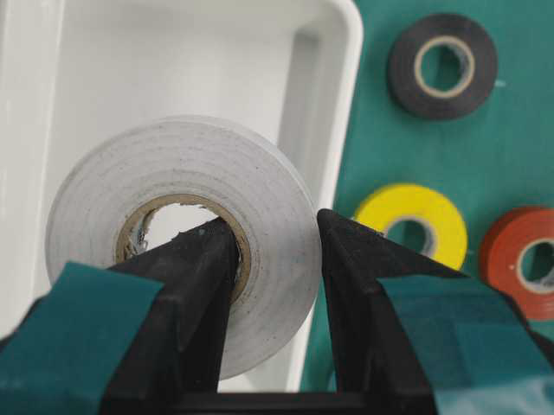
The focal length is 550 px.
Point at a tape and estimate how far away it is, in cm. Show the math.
Pixel: (401, 202)
Opposite edges: (372, 193), (467, 241)
Apparent span = sqrt((467 - 372)^2 + (241 - 193)^2) = 106 px
Real span: about 7.1 cm
Depth = focal length * real span / apparent span = 550 * 7.1 / 106 = 36.8 cm
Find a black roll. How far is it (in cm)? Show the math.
Pixel: (456, 32)
Opposite edges: (388, 66), (497, 66)
Apparent span = 497 - 388 = 109 px
Real span: about 6.9 cm
Depth = focal length * real span / apparent span = 550 * 6.9 / 109 = 34.8 cm
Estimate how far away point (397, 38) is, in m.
0.348
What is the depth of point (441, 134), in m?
0.372
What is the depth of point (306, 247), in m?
0.146
